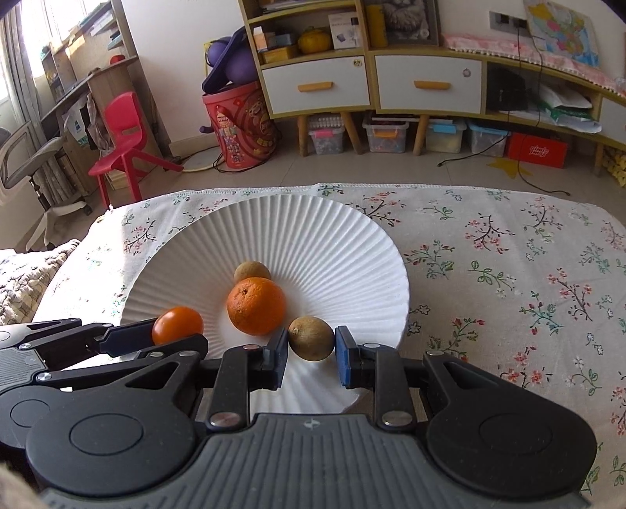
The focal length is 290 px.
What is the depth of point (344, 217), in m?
0.232
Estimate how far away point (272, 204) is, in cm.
26.0
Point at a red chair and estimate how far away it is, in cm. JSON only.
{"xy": [125, 137], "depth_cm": 112.3}
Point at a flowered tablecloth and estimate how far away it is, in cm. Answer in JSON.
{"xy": [508, 274], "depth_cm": 20.9}
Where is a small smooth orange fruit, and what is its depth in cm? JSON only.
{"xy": [178, 331], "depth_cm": 16.4}
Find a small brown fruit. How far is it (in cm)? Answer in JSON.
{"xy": [251, 270], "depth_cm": 22.0}
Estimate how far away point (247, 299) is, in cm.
18.8
